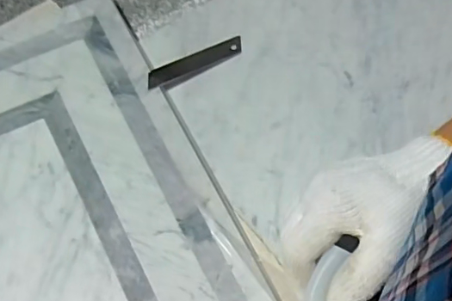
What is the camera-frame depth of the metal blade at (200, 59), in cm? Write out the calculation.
Opposite edges: (147, 84), (241, 47)
Physical span across the line of sight ~ 9.1 cm
Apparent span = sqrt((241 - 147)**2 + (84 - 47)**2) = 101 px
Focal length ~ 490 px
Depth = focal length * physical span / apparent span = 490 * 9.1 / 101 = 44.1 cm
